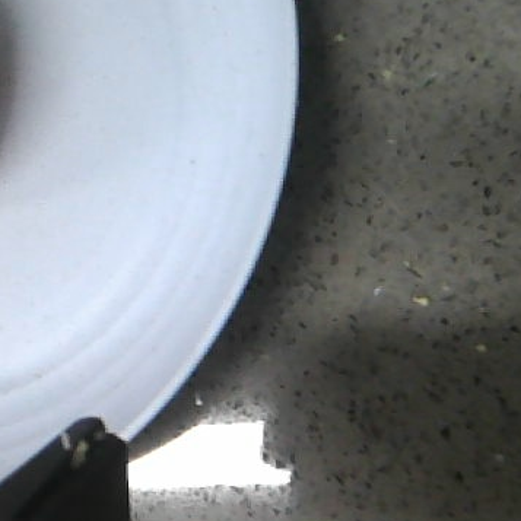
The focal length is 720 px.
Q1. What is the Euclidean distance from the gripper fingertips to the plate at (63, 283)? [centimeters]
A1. 11.7 cm, roughly.

